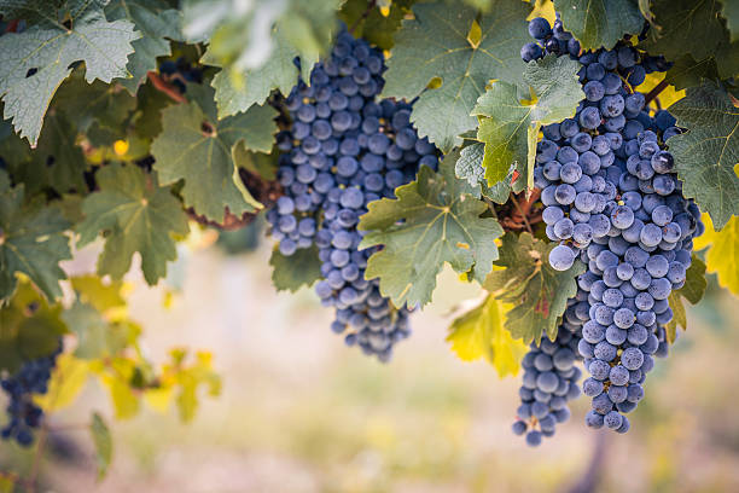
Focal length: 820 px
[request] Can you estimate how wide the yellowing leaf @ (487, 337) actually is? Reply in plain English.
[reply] Best guess: 0.053 m.
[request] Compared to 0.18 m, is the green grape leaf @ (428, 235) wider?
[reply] Nope
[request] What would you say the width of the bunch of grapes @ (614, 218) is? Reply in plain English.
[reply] 0.081 m wide.
